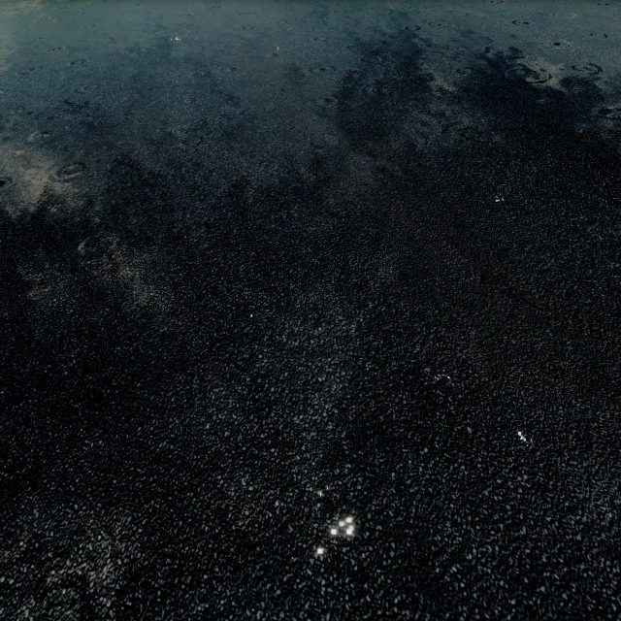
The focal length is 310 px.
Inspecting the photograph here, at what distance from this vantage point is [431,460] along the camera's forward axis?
1045 mm

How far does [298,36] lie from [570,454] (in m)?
4.77

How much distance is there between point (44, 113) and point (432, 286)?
12.3 ft

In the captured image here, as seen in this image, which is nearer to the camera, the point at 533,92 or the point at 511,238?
the point at 511,238

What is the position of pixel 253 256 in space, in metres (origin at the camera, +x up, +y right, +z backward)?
(0.29, -0.30, -1.65)

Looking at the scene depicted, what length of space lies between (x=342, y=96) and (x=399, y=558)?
124 inches

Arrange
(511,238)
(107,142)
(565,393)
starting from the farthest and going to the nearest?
(107,142) → (511,238) → (565,393)

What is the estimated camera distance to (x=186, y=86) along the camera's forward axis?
304cm

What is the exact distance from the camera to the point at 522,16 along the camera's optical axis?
3717 mm

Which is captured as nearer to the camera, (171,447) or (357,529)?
(357,529)

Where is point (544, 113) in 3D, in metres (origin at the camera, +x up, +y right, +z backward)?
(1.49, 1.77, -2.35)

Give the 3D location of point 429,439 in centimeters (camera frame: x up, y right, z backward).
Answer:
(-45, 41, -108)

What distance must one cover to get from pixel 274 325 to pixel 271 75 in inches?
116

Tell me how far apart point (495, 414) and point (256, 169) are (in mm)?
1971

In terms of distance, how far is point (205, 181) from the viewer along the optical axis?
207cm

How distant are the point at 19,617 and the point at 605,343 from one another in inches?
85.6

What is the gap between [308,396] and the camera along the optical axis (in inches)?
47.1

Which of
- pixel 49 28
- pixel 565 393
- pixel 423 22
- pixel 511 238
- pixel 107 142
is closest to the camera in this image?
pixel 565 393

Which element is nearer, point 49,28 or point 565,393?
point 565,393

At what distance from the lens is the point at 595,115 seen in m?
2.28

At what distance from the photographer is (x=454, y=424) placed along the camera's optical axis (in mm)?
1106

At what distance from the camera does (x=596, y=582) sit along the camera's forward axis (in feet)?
2.79

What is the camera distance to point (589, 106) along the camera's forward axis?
7.78 feet
